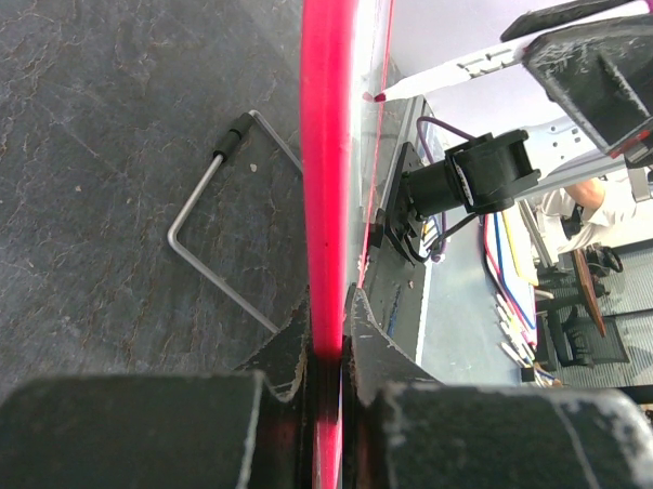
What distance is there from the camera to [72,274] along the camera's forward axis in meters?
0.197

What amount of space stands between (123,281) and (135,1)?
186mm

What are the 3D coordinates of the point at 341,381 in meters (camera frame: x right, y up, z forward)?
(0.004, -0.032, 0.100)

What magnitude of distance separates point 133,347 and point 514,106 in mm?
760

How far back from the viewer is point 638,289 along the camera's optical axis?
4111 millimetres

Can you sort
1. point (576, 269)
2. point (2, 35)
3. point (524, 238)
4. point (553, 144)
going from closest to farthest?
point (2, 35)
point (553, 144)
point (524, 238)
point (576, 269)

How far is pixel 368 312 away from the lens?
120mm

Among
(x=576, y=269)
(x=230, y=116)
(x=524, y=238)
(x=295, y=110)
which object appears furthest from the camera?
(x=576, y=269)

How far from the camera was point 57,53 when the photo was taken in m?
0.220

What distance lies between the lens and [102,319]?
20.3 centimetres

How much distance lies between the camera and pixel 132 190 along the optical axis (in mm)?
234

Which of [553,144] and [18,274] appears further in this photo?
[553,144]

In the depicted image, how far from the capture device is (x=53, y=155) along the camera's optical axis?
0.205 meters

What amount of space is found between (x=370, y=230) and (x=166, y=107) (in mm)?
238

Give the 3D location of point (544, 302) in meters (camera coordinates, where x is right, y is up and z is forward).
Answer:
(1.987, -0.529, 3.811)

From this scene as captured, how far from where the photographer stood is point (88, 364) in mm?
192

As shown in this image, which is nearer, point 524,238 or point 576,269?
point 524,238

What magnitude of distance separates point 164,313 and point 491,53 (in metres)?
0.203

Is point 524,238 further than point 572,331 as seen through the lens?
No

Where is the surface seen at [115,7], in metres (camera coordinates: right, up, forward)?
(-0.128, 0.145, 0.258)

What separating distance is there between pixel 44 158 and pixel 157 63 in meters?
0.108

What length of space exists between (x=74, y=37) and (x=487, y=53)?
0.214 metres

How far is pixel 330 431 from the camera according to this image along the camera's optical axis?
10.8cm
